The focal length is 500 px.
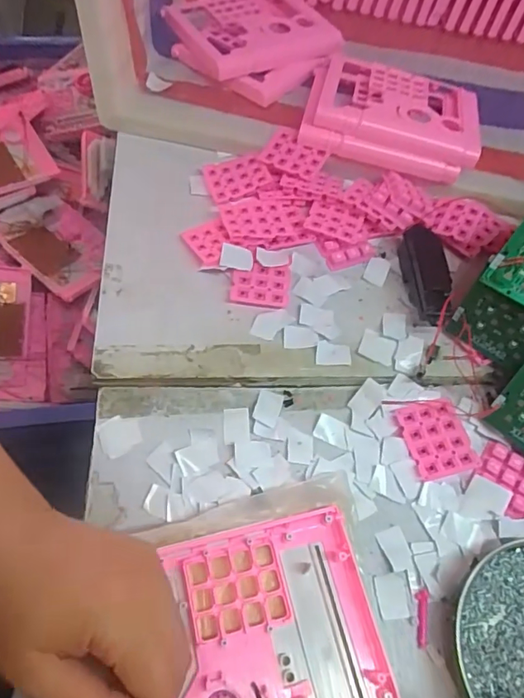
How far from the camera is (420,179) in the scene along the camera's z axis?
503 mm

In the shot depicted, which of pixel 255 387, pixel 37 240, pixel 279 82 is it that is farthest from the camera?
pixel 37 240

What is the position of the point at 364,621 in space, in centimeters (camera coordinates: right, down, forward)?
(6.4, 16.9, 31.1)

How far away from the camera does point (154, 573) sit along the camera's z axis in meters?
0.235

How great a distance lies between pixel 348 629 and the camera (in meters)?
0.312

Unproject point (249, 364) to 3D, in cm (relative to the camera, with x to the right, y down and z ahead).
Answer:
(-1.0, 1.3, 40.8)

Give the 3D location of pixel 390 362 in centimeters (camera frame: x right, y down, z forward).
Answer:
(10.7, 1.1, 42.1)

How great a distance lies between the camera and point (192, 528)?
323 mm

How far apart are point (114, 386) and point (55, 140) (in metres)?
0.620

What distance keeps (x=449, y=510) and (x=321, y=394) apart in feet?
0.423

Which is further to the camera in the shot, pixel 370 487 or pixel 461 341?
pixel 461 341

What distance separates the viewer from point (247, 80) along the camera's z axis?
21.07 inches

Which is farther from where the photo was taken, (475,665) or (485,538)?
(485,538)

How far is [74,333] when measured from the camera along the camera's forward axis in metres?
0.715

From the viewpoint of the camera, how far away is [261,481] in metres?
0.373

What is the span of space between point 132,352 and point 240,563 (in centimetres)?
18.1

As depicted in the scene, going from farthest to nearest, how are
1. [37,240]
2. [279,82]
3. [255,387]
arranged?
[37,240]
[279,82]
[255,387]

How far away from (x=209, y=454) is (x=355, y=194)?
0.917ft

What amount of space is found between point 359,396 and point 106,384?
0.203 meters

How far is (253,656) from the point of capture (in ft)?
0.974

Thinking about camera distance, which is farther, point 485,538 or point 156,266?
point 156,266

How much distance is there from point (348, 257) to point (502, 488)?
0.233 m

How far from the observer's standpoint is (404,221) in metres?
0.473
